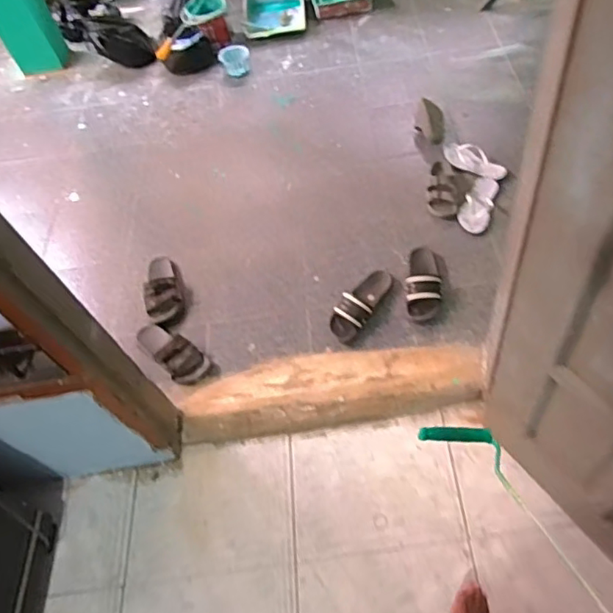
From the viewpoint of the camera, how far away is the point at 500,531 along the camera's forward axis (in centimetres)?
125.8

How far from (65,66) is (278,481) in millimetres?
2124

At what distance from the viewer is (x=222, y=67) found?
91.17 inches

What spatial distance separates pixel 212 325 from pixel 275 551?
0.660m

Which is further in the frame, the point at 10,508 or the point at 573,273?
the point at 10,508

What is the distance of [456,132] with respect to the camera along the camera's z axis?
200.5cm

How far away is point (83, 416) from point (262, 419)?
447mm

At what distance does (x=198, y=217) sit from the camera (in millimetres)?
1927

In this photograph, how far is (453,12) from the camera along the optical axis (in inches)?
94.16

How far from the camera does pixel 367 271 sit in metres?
1.651

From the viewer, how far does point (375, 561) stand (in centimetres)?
128.3

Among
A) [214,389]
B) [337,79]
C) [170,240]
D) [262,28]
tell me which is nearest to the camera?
[214,389]

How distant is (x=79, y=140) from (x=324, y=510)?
171.8 cm

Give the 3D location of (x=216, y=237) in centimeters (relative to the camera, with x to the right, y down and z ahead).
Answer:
(-29.9, -23.6, 187.8)

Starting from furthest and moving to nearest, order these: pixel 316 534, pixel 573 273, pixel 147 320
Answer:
pixel 147 320
pixel 316 534
pixel 573 273

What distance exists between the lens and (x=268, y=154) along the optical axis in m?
2.037

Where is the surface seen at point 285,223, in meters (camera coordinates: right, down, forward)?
(-0.069, -0.286, 1.888)

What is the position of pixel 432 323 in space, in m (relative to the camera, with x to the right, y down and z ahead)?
(0.360, 0.046, 1.562)

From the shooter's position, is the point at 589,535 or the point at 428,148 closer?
the point at 589,535

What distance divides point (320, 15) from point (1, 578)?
2.334 meters

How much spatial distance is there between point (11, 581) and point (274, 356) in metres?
0.779

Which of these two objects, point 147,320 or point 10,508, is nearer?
point 10,508

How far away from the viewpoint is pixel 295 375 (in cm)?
153.5
